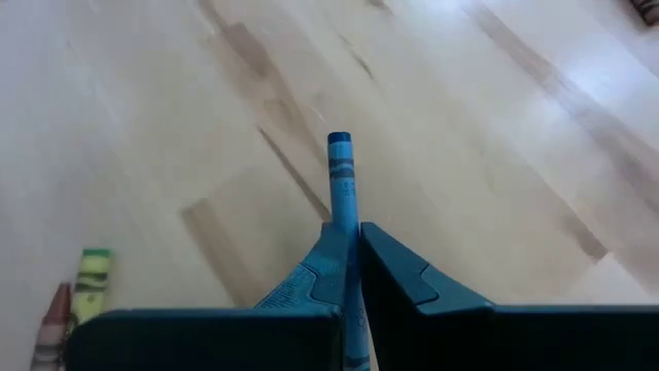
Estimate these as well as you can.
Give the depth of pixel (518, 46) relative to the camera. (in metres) 0.163
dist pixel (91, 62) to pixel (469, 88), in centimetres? 16.6
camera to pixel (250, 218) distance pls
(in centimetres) 12.8
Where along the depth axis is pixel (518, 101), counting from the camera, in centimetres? 15.3
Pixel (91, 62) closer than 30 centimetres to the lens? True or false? true
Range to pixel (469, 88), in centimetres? 15.3
